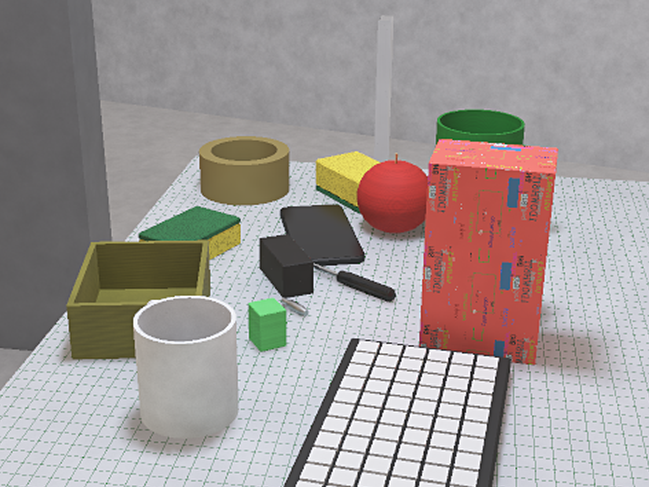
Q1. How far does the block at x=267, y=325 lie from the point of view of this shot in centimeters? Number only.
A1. 82.5

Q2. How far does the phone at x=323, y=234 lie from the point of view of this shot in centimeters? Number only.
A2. 103.7

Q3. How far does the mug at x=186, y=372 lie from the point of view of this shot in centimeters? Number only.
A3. 69.8

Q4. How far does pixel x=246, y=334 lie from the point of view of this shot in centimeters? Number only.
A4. 85.9

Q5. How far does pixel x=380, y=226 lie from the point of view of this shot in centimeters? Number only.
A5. 104.0

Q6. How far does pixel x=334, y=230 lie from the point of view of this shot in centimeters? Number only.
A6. 104.7

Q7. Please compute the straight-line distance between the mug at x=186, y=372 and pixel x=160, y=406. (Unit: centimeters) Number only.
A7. 3.7

